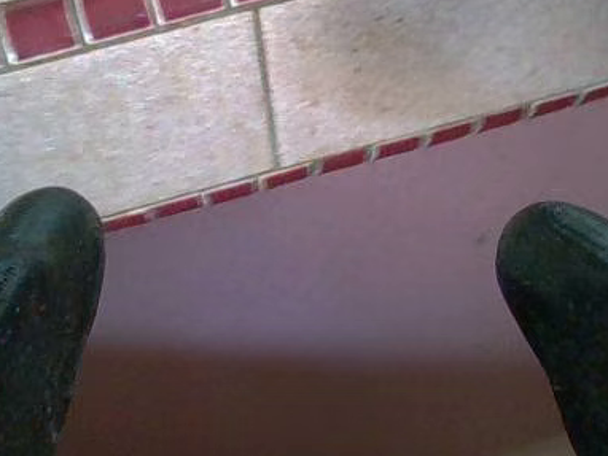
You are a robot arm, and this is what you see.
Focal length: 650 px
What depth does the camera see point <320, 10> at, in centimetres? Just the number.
17.4
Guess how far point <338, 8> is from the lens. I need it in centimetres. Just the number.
17.5
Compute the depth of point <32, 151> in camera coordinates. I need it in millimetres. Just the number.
177
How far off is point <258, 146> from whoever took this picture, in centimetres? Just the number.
20.4
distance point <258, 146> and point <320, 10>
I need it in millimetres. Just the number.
49
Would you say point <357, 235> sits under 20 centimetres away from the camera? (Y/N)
N.
